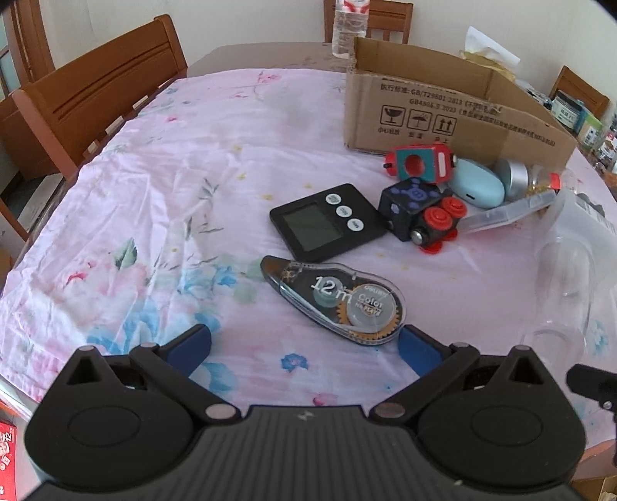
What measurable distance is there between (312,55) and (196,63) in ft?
0.807

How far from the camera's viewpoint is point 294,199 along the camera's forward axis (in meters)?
0.210

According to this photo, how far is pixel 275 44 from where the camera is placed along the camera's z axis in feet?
1.814

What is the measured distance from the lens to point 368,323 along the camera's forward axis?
14.1 centimetres

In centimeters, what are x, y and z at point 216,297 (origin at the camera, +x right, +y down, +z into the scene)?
(-5.1, 2.3, 16.1)

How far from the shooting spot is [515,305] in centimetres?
15.7

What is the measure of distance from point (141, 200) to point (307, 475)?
0.765 feet

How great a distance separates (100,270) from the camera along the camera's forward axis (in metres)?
0.170

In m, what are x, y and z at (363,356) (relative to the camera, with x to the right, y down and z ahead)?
(0.031, 0.052, 0.143)

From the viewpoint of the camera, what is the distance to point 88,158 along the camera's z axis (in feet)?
0.875

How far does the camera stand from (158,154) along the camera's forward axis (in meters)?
0.249

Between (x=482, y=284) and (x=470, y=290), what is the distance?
13 millimetres

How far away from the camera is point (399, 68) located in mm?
364

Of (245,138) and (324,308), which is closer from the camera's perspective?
(324,308)

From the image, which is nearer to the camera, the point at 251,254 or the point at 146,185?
the point at 251,254

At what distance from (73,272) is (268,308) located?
6.25 inches

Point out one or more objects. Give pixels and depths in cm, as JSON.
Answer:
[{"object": "red toy train", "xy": [420, 162], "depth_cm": 19.1}, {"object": "open cardboard box", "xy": [443, 112], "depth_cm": 19.9}, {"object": "black digital timer", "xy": [328, 221], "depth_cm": 18.9}, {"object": "correction tape dispenser", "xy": [339, 304], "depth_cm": 14.6}, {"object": "dark toy train", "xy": [417, 212], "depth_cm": 16.9}, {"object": "light blue case", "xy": [476, 185], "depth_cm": 20.2}]

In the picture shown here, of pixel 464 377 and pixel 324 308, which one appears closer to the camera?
pixel 464 377
